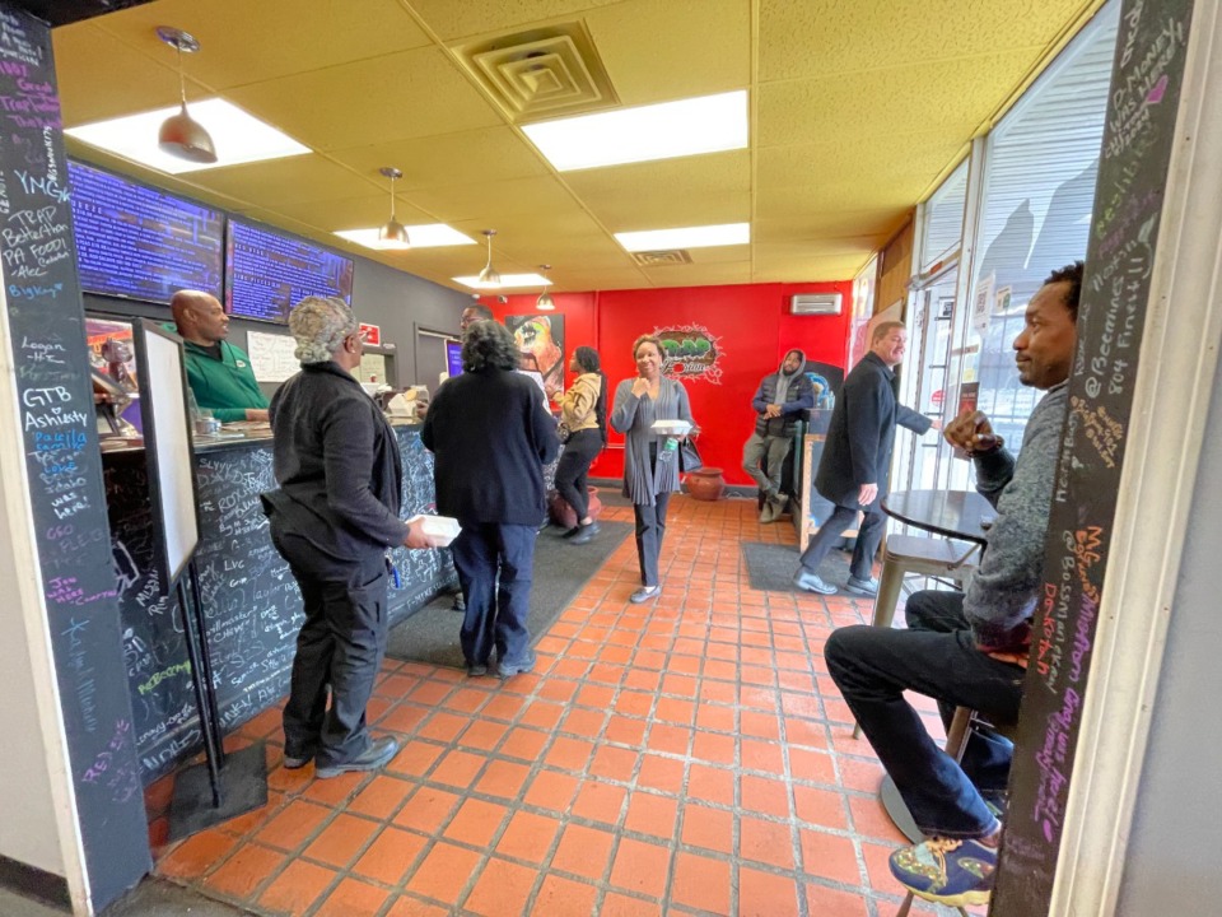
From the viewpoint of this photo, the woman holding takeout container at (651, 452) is 335 cm away.
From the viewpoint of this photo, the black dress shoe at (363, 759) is 210 cm away.
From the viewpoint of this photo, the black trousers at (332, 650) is 205 cm away.
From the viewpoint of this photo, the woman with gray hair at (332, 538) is 190 cm away.
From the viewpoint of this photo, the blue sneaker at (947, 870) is 148 cm away.
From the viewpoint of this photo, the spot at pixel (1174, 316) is 95 cm away.
